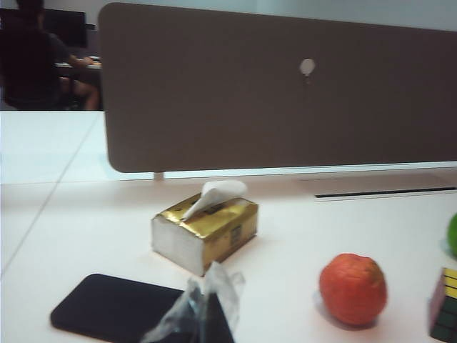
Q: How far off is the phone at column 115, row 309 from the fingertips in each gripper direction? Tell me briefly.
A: Looks like 12.4 centimetres left, 22.7 centimetres down and 17.5 centimetres forward.
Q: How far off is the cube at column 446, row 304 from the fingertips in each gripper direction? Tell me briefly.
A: Looks like 23.0 centimetres right, 20.6 centimetres down and 16.8 centimetres forward.
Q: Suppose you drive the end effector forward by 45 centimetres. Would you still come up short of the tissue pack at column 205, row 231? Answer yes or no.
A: No.
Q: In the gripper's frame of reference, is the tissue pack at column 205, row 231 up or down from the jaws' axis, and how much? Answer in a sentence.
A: The up/down offset of the tissue pack at column 205, row 231 from the tool axis, in the gripper's frame, is 19.4 centimetres down.
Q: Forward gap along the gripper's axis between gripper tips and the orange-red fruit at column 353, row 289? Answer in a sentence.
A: It's 17.6 centimetres.
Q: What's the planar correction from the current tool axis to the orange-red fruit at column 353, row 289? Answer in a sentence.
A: The in-plane displacement from the gripper axis to the orange-red fruit at column 353, row 289 amounts to 13.2 centimetres right and 19.4 centimetres down.
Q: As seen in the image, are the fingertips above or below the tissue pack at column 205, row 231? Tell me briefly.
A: The fingertips appear below the tissue pack at column 205, row 231 in the image.
